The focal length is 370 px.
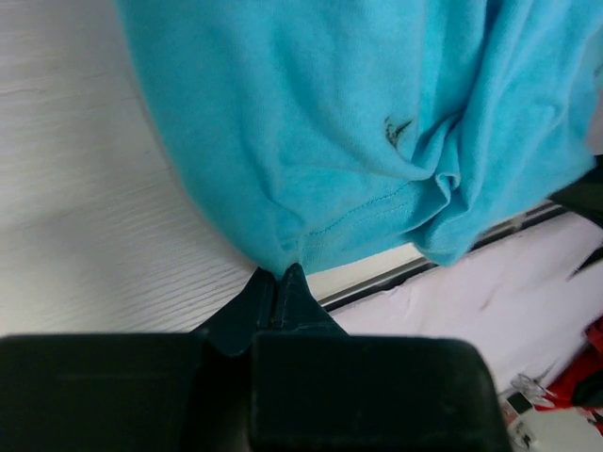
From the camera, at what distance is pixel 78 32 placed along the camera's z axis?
0.077 meters

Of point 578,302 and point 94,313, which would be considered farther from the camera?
point 578,302

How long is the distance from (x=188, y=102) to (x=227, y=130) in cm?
1.3

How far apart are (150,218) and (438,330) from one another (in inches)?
9.13

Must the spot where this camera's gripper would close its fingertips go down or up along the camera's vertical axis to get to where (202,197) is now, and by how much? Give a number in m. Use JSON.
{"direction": "up", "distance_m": 0.027}

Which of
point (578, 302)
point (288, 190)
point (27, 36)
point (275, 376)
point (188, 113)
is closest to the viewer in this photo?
point (275, 376)

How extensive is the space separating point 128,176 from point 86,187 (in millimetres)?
11

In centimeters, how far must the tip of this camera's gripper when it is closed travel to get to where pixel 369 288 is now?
6.5

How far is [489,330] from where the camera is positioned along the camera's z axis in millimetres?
329

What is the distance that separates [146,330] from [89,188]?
66 mm

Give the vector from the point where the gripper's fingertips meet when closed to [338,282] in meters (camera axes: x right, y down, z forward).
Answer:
(0.027, 0.009, 0.028)

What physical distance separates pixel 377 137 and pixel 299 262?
57 millimetres

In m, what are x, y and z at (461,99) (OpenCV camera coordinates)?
(0.058, -0.045, 0.127)

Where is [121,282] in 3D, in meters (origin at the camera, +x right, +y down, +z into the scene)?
(-0.058, 0.018, 0.123)

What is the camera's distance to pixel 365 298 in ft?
0.620

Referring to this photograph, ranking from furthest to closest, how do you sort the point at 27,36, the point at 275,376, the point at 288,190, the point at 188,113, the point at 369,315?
the point at 369,315, the point at 288,190, the point at 188,113, the point at 27,36, the point at 275,376

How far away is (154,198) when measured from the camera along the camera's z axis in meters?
0.109

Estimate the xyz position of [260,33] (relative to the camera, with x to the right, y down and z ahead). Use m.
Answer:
(-0.008, -0.047, 0.089)

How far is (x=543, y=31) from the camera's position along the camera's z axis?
4.92 inches

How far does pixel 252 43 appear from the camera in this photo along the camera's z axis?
9.0cm

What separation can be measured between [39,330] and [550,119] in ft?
0.651

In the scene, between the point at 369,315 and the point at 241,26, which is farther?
the point at 369,315

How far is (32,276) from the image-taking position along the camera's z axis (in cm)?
10.8

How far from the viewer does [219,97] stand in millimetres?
96

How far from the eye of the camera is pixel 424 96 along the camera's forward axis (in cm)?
12.3

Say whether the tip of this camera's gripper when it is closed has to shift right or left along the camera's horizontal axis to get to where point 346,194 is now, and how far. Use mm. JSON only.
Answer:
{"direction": "right", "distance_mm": 24}

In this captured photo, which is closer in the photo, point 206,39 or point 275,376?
point 275,376
